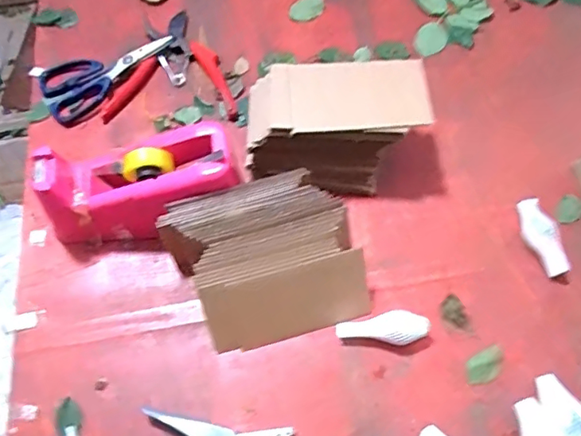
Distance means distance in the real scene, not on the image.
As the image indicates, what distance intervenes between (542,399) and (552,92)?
1.275ft

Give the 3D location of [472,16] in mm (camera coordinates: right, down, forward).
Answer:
(241, -267, 716)

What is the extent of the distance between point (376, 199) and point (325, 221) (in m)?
0.11

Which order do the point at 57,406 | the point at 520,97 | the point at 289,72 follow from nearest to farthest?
1. the point at 57,406
2. the point at 289,72
3. the point at 520,97

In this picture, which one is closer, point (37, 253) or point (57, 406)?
point (57, 406)

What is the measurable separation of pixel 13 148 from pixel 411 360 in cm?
108.2

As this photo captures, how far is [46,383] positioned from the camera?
522 millimetres

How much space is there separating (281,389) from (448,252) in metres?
0.23

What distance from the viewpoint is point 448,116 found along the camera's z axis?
661 millimetres

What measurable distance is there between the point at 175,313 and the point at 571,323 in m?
0.41

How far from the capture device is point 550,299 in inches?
22.18

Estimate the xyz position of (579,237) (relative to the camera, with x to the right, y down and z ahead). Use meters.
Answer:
(0.315, 0.021, 0.590)

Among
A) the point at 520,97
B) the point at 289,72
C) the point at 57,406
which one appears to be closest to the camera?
the point at 57,406

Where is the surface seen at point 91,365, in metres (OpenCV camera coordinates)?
(-0.196, 0.146, 0.533)

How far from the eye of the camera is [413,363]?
1.756ft

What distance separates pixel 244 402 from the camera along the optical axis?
0.52 meters

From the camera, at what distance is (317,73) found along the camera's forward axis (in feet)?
1.90

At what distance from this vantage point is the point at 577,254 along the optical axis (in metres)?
0.58

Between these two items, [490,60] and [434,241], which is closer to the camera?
[434,241]

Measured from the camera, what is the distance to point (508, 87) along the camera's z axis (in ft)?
2.26

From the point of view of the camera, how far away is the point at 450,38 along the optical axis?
27.69 inches

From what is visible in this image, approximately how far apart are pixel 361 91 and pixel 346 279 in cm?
19.9
